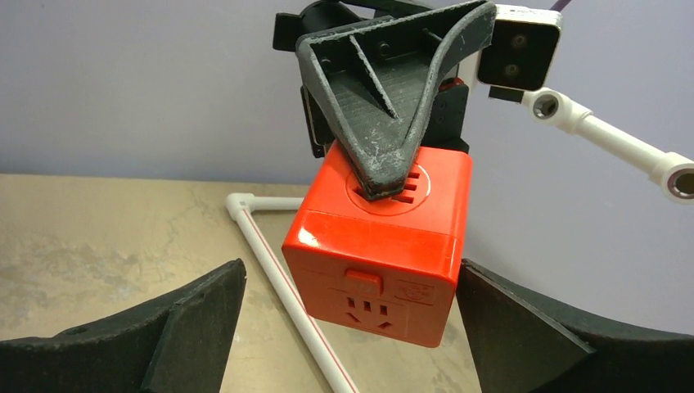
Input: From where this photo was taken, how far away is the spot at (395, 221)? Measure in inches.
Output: 4.8 in.
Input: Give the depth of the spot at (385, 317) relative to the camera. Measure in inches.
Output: 5.3 in.
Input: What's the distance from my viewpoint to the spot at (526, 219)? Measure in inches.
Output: 25.9 in.
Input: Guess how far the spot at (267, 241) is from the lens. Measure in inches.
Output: 23.4 in.
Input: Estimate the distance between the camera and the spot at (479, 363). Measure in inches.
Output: 4.5 in.
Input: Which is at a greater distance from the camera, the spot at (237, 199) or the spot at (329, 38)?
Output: The spot at (237, 199).
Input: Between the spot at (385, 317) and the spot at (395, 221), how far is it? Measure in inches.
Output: 1.6 in.
